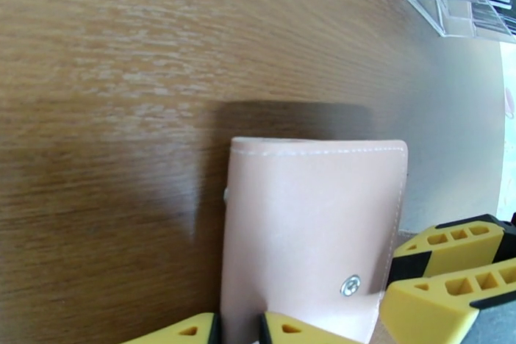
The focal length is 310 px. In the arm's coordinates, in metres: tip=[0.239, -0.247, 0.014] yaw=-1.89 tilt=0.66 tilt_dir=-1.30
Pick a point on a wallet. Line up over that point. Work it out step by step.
Wallet: pixel (314, 210)
Going straight down, the gripper lands at: (239, 307)
Gap right in the image ~ 0.012 m
Gap up in the image ~ 0.038 m
Image right, in the arm's axes = (cos(yaw), sin(yaw)) = (cos(-1.89), sin(-1.89)) = (-0.314, -0.949)
Image up, in the arm's axes = (-sin(yaw), cos(yaw)) = (0.949, -0.314)
Move = gap right * image right + gap up * image up = 0.012 * (-0.314, -0.949) + 0.038 * (0.949, -0.314) = (0.032, -0.023) m
Goal = tip + move = (0.239, -0.247) + (0.032, -0.023) = (0.271, -0.270) m
Length of the move = sqrt(0.032**2 + (-0.023)**2) = 0.039 m
Already lined up (within 0.02 m)? 0.039 >= 0.02, so no
